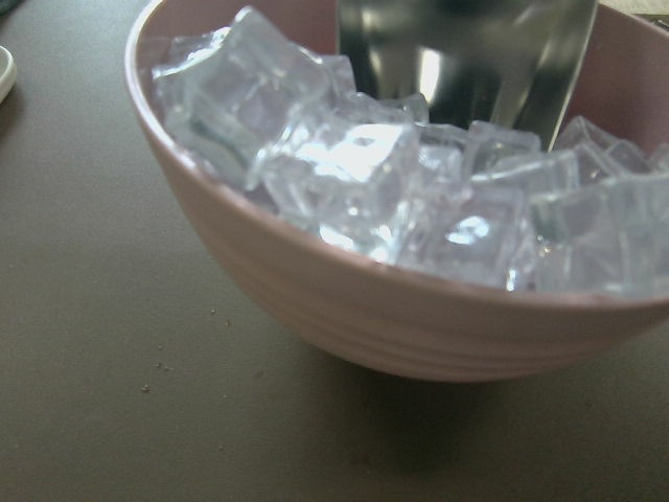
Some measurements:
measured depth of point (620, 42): 19.5 cm
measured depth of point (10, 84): 30.5 cm
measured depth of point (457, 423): 19.2 cm
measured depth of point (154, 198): 25.7 cm
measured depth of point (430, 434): 19.0 cm
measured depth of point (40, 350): 20.9 cm
